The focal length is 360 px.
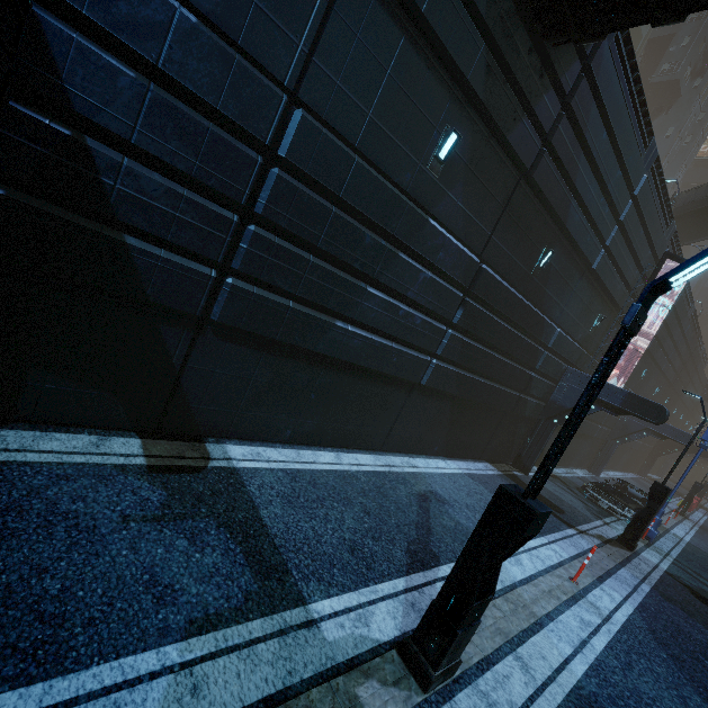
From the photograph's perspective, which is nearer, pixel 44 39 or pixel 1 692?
pixel 1 692

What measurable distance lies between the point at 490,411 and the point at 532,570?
237 inches

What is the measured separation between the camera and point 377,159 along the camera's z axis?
6.74 metres

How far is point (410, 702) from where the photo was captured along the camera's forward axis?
3914 mm

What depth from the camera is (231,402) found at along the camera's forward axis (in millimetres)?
6990

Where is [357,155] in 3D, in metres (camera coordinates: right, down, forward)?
(0.06, -3.49, 6.35)

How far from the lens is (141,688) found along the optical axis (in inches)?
119

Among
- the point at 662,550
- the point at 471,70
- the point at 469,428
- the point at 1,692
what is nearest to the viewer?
the point at 1,692

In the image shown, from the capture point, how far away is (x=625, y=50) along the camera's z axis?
10141 millimetres

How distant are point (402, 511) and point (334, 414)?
263 cm

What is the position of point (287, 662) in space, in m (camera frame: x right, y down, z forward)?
(-0.69, 3.22, 3.76)

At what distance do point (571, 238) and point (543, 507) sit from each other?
1037 cm

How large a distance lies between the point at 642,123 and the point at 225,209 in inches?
562

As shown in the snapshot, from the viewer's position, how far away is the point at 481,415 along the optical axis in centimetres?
1305

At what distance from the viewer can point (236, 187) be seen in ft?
17.6

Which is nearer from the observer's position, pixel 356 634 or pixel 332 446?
pixel 356 634

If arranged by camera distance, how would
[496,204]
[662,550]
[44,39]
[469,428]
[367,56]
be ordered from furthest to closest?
[662,550] > [469,428] > [496,204] > [367,56] > [44,39]

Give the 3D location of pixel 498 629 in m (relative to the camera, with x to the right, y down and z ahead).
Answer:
(2.25, 4.30, 5.62)

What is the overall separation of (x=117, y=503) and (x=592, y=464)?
27343mm

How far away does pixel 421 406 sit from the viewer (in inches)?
421

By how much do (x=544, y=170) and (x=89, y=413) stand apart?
11.3m

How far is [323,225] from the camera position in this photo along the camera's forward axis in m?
6.41

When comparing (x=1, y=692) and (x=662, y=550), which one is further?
(x=662, y=550)
